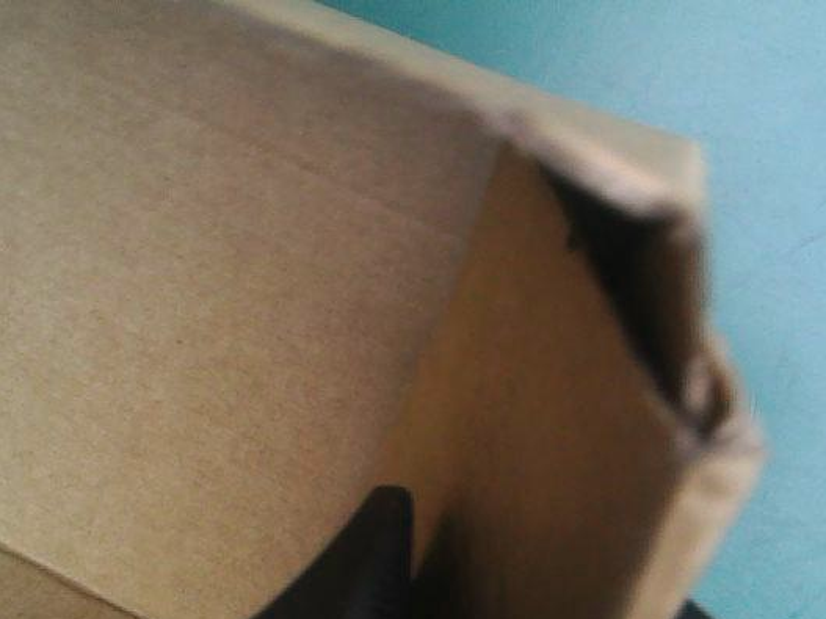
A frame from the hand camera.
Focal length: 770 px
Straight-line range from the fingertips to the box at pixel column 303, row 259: 9.4 cm.
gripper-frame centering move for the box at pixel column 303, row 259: 4.3 cm to the left; 2.5 cm up.
